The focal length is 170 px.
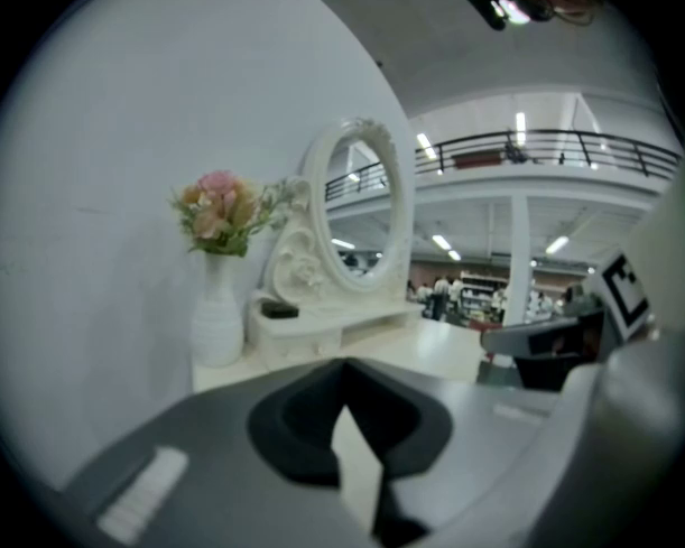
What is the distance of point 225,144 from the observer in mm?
282

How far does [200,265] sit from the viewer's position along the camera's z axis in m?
0.282

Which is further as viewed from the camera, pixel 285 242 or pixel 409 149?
pixel 409 149

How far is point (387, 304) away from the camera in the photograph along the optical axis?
71.8 cm

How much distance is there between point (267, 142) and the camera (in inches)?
13.67

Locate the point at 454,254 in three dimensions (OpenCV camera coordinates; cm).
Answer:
(327.5, -56.2, 441.9)

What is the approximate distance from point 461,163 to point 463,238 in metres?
2.023

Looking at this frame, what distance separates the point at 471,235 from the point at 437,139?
2.344 meters

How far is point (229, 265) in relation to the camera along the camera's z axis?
260 millimetres

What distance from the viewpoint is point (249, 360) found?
0.933 ft

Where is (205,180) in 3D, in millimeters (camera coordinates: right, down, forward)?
(-207, -142, 196)

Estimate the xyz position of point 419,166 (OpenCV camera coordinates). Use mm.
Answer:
(1521, -2123, 2843)

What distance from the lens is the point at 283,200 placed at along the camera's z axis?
0.849ft

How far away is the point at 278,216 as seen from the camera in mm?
273

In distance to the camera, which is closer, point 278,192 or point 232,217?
point 232,217

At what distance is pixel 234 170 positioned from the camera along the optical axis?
1.016 ft

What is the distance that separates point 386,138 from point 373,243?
351.4cm

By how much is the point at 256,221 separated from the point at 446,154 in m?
3.707

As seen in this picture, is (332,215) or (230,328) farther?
(332,215)

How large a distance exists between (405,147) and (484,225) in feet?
10.648

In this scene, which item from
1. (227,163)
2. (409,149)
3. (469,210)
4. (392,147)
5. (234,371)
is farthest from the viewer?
(469,210)

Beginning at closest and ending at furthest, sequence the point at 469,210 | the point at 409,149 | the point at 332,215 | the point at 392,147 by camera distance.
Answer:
the point at 392,147 < the point at 409,149 < the point at 469,210 < the point at 332,215

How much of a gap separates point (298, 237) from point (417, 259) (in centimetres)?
536.2
